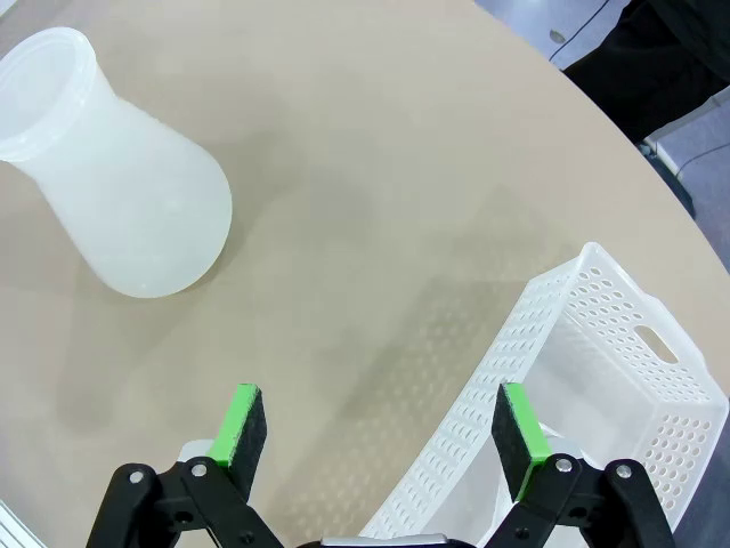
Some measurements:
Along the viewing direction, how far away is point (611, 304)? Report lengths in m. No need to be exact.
0.24 meters
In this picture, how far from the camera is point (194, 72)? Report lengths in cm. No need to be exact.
26 centimeters
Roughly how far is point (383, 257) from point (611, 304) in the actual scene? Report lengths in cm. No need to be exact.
16 centimeters
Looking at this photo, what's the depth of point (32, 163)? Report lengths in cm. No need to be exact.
9 centimeters
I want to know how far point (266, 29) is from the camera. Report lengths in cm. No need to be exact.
28 centimeters
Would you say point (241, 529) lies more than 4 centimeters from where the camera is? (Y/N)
Y
